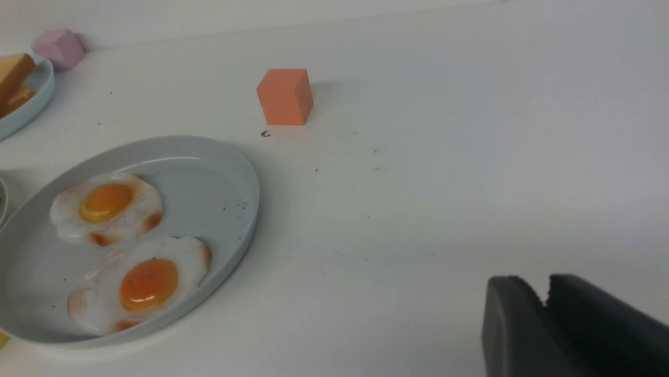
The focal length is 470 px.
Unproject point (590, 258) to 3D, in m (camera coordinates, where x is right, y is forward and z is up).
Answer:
(0.144, 0.279, -0.036)

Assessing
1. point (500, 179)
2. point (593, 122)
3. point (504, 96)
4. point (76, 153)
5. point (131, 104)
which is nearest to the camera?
point (500, 179)

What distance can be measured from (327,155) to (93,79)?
32.7 cm

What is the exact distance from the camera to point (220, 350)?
0.270 m

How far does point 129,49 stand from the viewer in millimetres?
582

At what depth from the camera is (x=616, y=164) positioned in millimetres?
330

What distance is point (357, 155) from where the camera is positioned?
1.238 feet

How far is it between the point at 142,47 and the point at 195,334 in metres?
0.431

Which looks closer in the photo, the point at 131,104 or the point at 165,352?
the point at 165,352

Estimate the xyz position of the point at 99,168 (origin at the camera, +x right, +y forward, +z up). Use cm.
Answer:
(-20.1, 39.0, 2.3)

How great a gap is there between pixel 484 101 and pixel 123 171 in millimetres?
309

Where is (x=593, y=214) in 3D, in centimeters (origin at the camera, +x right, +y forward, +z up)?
(15.7, 30.2, -1.1)

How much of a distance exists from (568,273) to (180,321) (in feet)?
0.756

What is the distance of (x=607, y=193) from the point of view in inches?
12.30

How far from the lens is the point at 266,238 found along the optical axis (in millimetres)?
326

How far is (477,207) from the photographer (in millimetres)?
320

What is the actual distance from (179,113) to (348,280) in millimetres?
268

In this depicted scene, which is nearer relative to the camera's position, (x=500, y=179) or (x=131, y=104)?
(x=500, y=179)

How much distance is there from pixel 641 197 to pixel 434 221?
133 millimetres

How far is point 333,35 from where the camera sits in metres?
0.535

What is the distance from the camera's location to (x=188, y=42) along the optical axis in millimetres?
574

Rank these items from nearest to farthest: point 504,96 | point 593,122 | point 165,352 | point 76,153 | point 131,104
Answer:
1. point 165,352
2. point 593,122
3. point 504,96
4. point 76,153
5. point 131,104

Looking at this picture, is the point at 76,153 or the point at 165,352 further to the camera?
the point at 76,153
